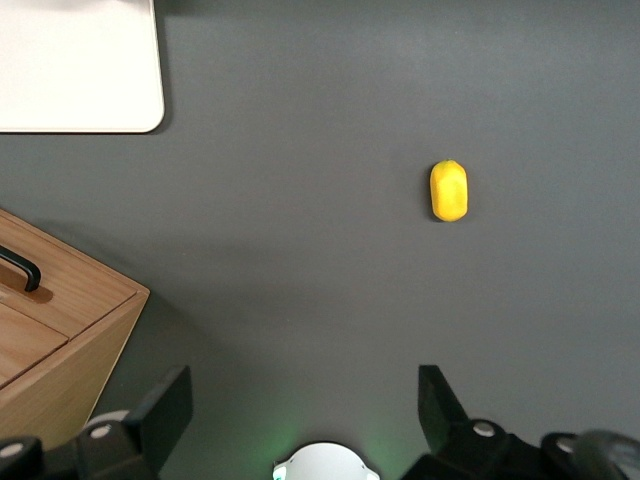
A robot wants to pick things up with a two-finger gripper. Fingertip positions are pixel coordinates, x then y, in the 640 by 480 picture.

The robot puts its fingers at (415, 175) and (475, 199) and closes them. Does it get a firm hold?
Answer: Yes

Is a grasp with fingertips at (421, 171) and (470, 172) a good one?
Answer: Yes

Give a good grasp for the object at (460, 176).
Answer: [[422, 191], [468, 188]]

